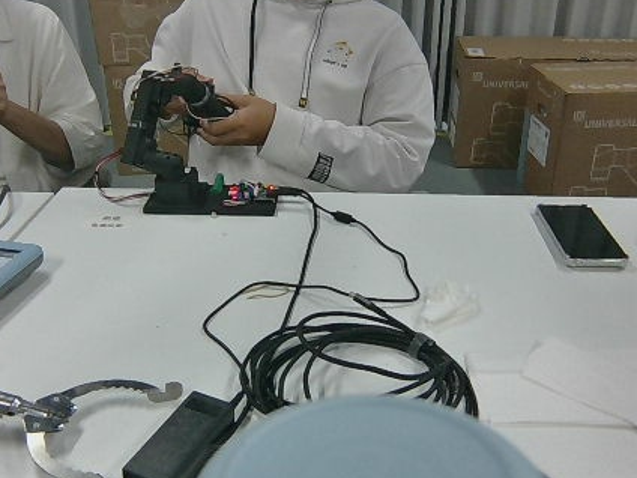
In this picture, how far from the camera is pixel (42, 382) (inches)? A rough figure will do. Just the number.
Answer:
28
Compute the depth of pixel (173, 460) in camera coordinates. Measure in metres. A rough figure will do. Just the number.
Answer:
0.58
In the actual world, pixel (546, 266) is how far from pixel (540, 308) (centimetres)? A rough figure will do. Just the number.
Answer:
10
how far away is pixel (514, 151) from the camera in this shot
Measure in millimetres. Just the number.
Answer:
2925
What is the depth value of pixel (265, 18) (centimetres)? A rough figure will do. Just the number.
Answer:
130
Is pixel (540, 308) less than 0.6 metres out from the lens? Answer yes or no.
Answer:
No
